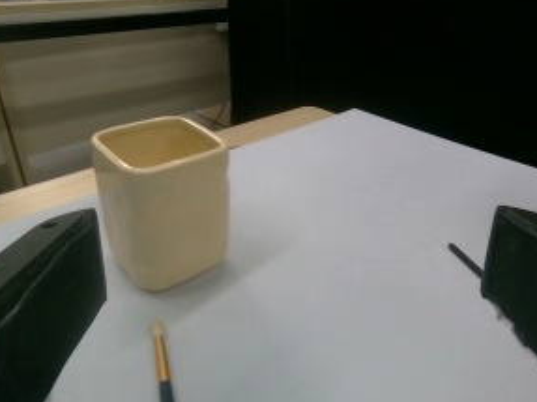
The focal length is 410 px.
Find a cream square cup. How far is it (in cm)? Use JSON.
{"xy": [176, 191], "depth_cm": 26.8}
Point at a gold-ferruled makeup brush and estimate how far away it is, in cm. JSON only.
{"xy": [163, 369], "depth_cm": 24.8}
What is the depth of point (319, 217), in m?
0.41
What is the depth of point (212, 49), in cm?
178.0
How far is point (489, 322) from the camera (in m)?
0.30
